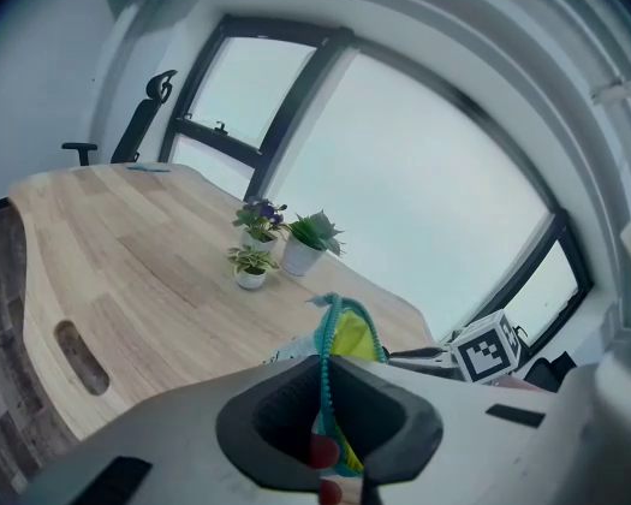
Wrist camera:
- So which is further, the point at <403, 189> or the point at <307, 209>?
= point at <307, 209>
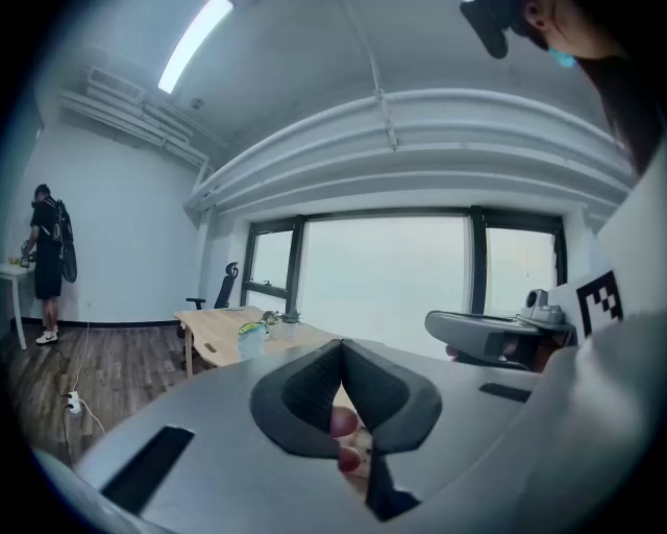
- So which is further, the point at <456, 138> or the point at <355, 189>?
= point at <355, 189>
